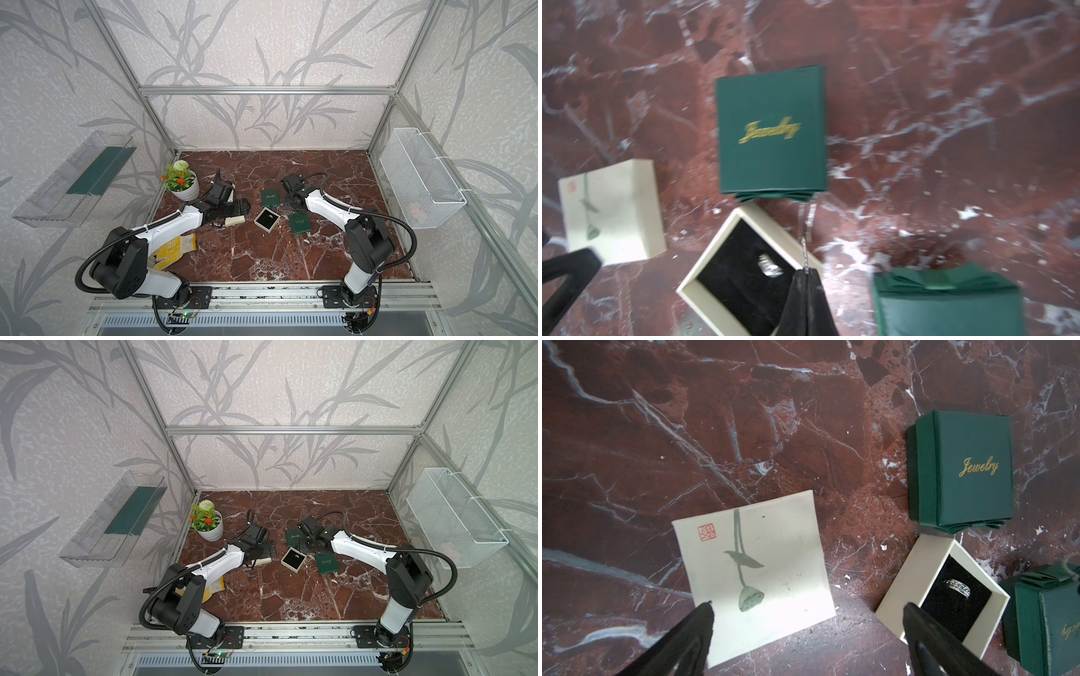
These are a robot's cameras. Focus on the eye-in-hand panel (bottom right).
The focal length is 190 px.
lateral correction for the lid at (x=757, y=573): left
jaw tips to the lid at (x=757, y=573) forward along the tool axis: 2.9 centimeters
